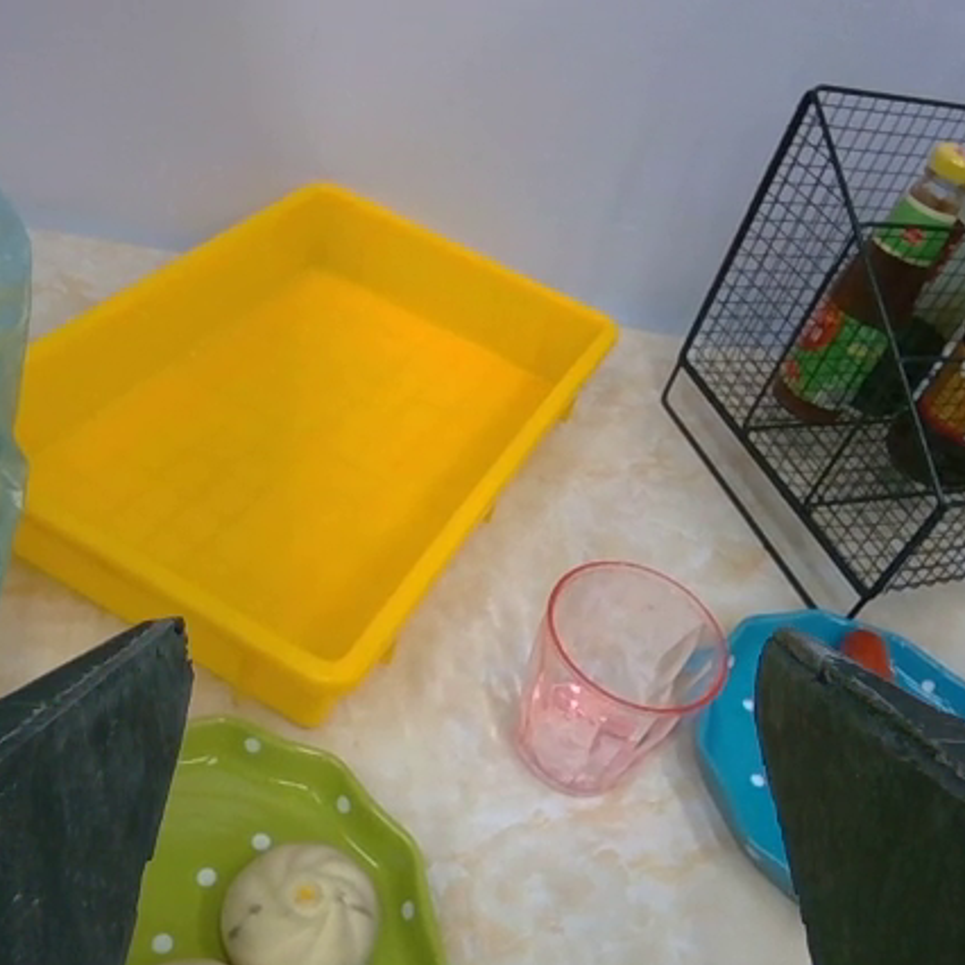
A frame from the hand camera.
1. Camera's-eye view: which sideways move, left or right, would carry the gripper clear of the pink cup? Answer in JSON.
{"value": "left"}
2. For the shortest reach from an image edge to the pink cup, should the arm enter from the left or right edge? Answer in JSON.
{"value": "right"}
